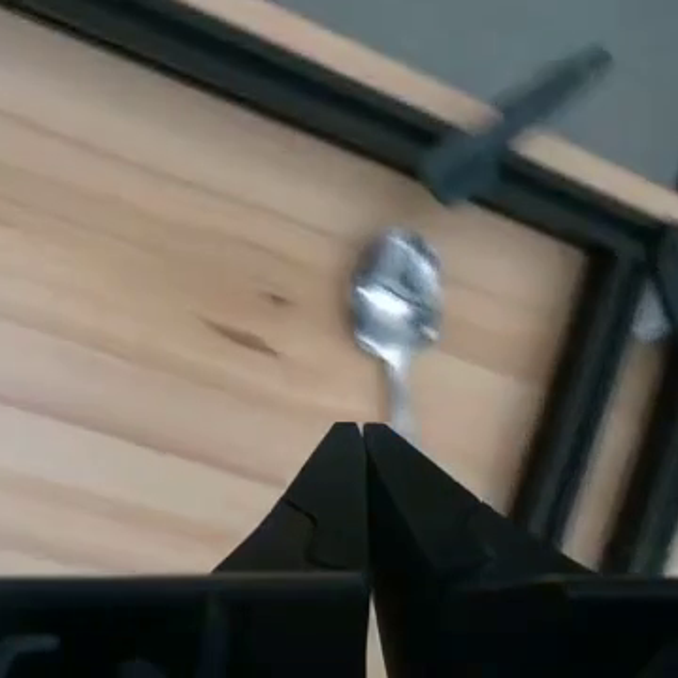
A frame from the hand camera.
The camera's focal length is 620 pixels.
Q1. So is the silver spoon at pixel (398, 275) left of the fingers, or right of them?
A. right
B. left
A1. A

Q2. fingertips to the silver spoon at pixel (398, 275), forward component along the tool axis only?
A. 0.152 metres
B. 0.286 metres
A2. A

